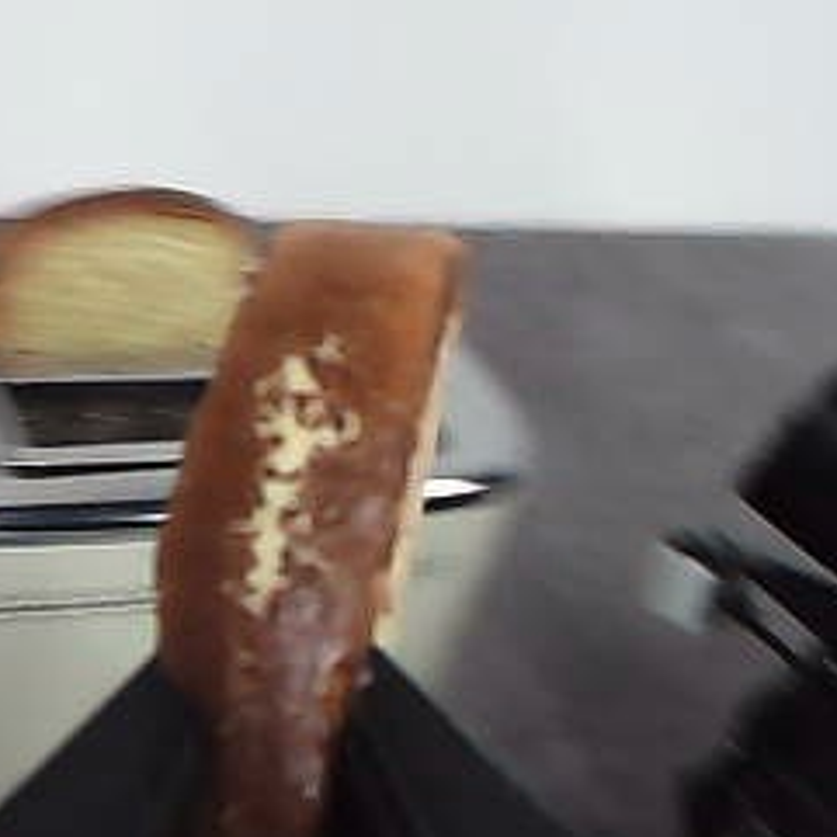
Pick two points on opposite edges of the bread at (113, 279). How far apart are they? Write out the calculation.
True span ≈ 6.1 cm
Opposite edges: (112, 193), (116, 370)
Span in the image = √((116 − 112)² + (370 − 193)²) = 177 px
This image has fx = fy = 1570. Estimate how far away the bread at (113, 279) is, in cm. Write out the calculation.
Distance = focal length × true span ÷ span in the image = 1570 × 6.1 ÷ 177 = 54.1 cm
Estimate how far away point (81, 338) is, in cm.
54.3
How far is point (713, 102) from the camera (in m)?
1.206
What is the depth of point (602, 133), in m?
1.180
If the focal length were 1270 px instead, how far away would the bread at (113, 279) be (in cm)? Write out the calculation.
Distance = focal length × true span ÷ span in the image = 1270 × 6.1 ÷ 177 = 43.8 cm
